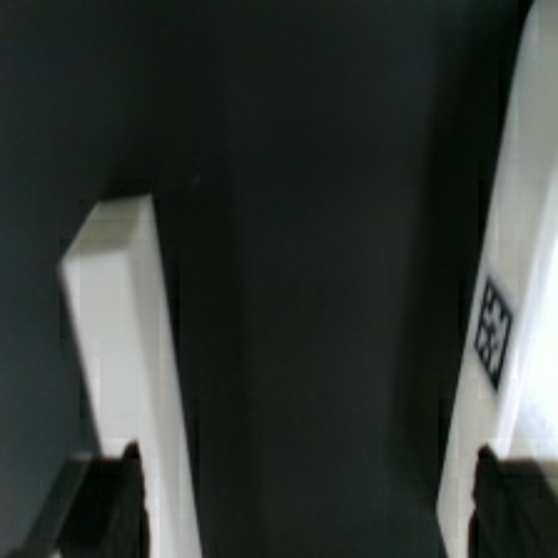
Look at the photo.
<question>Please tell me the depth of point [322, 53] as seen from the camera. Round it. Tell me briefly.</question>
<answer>Roughly 0.14 metres.</answer>
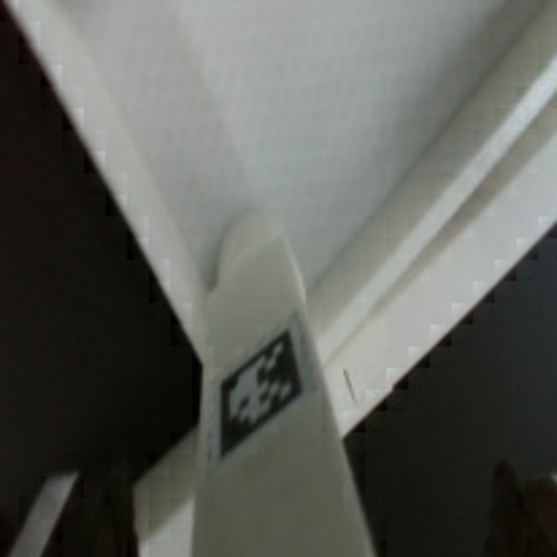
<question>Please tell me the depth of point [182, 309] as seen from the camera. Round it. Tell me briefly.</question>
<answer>Roughly 0.15 metres.</answer>
